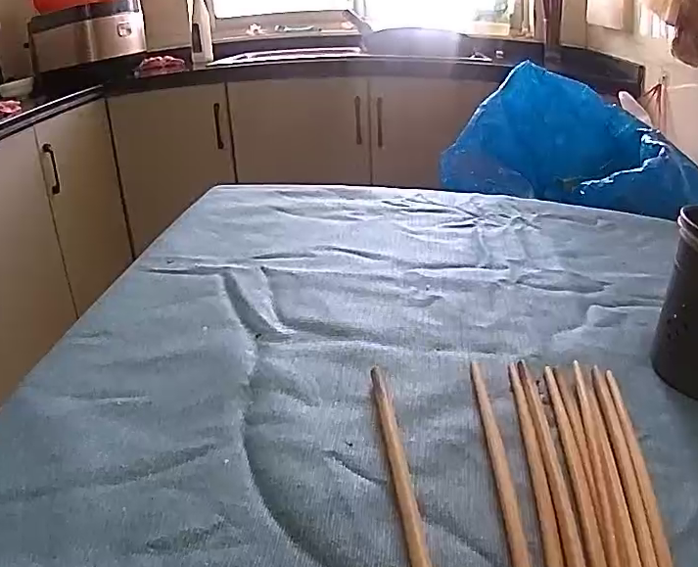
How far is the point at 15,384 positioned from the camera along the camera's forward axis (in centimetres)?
117.3

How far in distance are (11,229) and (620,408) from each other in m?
1.230

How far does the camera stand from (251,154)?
1.599 metres

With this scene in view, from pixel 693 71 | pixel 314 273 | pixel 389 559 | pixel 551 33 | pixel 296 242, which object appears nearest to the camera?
pixel 389 559

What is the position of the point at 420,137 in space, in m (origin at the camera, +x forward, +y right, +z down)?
(1.530, 0.188, -0.382)

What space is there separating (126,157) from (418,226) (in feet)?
4.306

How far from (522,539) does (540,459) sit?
0.180ft

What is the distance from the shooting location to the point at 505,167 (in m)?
0.854

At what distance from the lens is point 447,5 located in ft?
6.366

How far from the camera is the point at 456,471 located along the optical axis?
0.877ft

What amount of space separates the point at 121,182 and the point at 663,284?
1542 mm

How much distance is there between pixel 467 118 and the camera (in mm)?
1495

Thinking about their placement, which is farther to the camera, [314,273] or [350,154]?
[350,154]

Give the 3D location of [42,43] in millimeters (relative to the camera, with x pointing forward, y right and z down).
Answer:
(1465, -827, -731)

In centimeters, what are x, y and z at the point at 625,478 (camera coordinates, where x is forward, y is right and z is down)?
(25.9, 13.6, 8.7)

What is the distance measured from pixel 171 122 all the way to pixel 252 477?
1483 millimetres

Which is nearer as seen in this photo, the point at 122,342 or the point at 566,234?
the point at 122,342

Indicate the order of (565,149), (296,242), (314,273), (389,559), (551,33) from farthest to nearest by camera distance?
(551,33) > (565,149) > (296,242) > (314,273) > (389,559)

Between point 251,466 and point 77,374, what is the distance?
13.9 cm

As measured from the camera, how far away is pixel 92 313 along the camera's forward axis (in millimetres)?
402

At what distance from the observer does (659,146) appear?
2.324 feet

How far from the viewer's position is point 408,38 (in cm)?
158.1

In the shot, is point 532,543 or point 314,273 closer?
point 532,543
